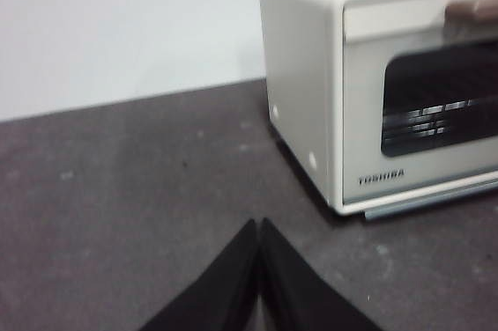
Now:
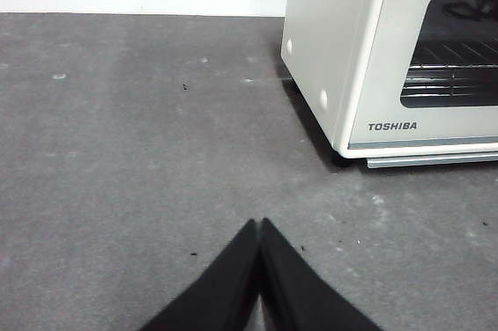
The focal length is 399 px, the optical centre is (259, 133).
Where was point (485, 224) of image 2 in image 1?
[489, 257]
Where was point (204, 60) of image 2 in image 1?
[201, 133]
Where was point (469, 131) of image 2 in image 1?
[456, 168]
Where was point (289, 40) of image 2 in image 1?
[274, 106]
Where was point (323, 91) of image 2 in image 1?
[311, 153]
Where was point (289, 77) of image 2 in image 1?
[281, 138]
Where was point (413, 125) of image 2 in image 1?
[401, 172]
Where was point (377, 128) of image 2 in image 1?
[367, 180]
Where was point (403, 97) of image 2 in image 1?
[384, 149]
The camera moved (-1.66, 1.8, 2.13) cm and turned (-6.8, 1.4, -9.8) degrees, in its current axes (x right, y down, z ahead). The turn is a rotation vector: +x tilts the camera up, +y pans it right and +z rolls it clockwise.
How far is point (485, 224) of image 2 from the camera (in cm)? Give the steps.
Match in image 1: (489, 257)
Lens distortion: small
Corrected for the turn = (489, 257) rotated by (6.8, -1.4, 9.8) degrees = (449, 240)
Parallax in x = 449 - 485 = -36 px
Pixels from centre = 449 - 259 = 190 px
Depth = (focal length * move right - pixels from centre * move ahead) / parallax = (399 * (-1.66) - 190 * 2.13) / (-36) = (-662.34 - 404.7) / (-36) = -1067.04 / (-36) = 29.6 cm
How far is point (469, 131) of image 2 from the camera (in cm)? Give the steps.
Match in image 1: (456, 168)
Lens distortion: small
Corrected for the turn = (456, 168) rotated by (6.8, -1.4, 9.8) degrees = (438, 152)
Parallax in x = 438 - 469 = -31 px
Pixels from centre = 438 - 259 = 179 px
Depth = (focal length * move right - pixels from centre * move ahead) / parallax = (399 * (-1.66) - 179 * 2.13) / (-31) = (-662.34 - 381.27) / (-31) = -1043.61 / (-31) = 33.7 cm
